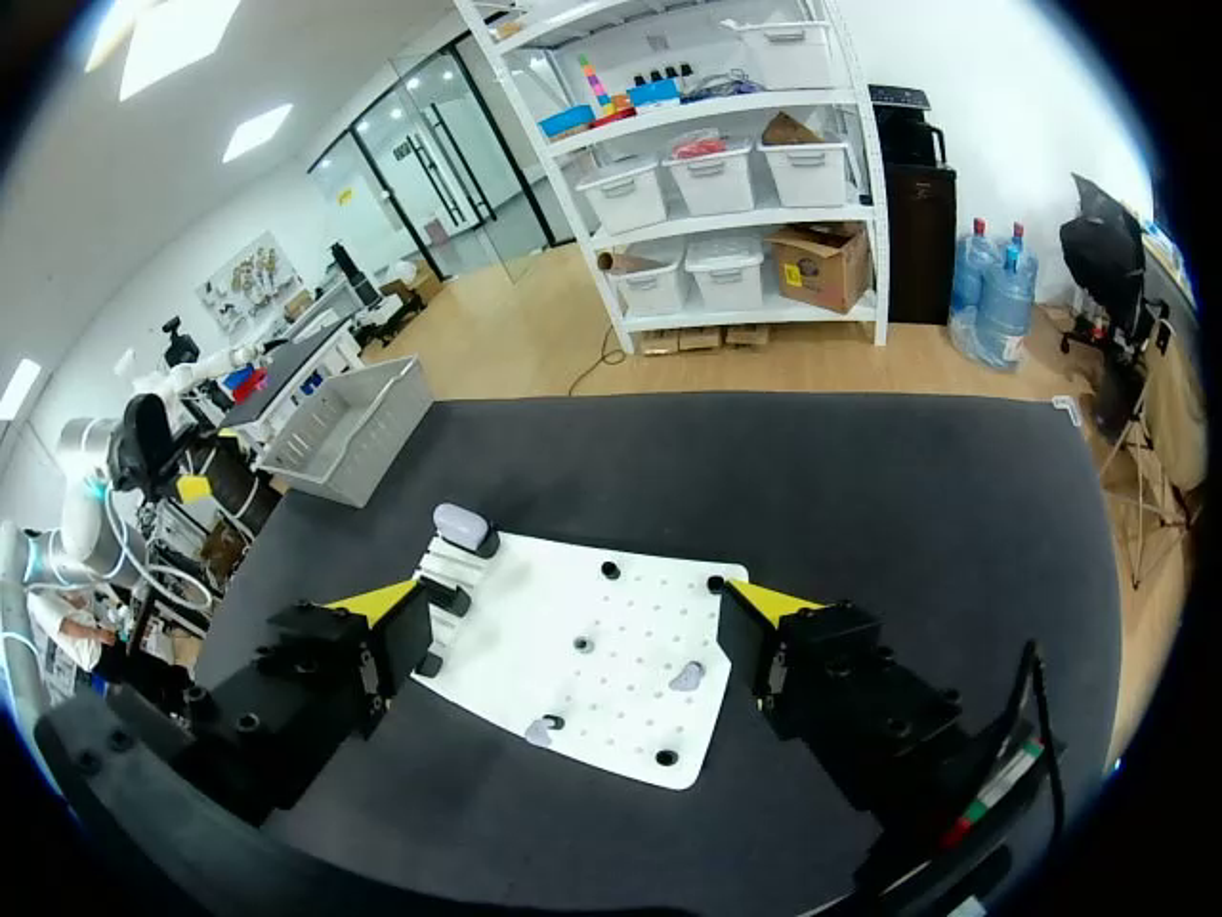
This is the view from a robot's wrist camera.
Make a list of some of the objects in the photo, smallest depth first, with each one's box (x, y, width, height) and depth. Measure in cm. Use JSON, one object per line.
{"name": "white perforated board", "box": [414, 533, 333, 256], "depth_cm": 25.0}
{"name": "gray plastic basket", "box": [262, 357, 171, 151], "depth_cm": 66.1}
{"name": "white storage bin", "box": [756, 141, 92, 65], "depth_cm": 91.9}
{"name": "white storage bin", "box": [663, 139, 91, 77], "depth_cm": 106.5}
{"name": "white metal shelf", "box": [590, 187, 284, 61], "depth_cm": 107.9}
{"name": "cardboard box", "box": [766, 224, 105, 89], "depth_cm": 114.8}
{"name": "white storage bin", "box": [577, 157, 89, 76], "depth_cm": 121.9}
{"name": "white storage bin", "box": [685, 237, 79, 74], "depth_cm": 134.8}
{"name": "white metal shelf", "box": [622, 262, 254, 70], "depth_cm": 139.5}
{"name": "white storage bin", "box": [611, 241, 80, 76], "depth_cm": 155.9}
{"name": "cardboard box", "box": [726, 325, 43, 21], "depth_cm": 158.1}
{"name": "cardboard box", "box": [680, 327, 42, 25], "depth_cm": 166.1}
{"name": "cardboard box", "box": [640, 329, 40, 26], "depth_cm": 175.7}

